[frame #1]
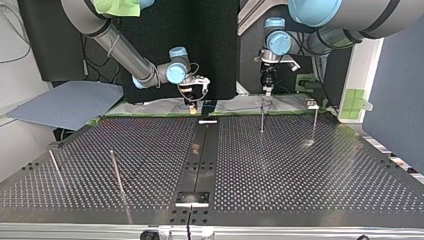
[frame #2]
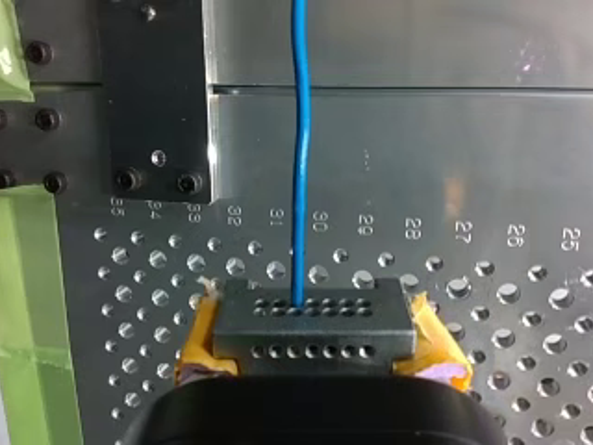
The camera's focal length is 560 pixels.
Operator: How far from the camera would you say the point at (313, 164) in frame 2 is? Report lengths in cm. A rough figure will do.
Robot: 24
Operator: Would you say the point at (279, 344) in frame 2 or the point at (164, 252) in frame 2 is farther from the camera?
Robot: point at (164, 252) in frame 2
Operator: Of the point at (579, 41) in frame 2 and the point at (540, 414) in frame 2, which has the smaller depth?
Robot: point at (579, 41) in frame 2
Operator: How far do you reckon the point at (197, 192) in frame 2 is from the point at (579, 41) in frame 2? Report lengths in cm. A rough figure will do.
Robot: 16
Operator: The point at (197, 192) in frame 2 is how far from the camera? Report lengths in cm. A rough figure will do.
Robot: 25
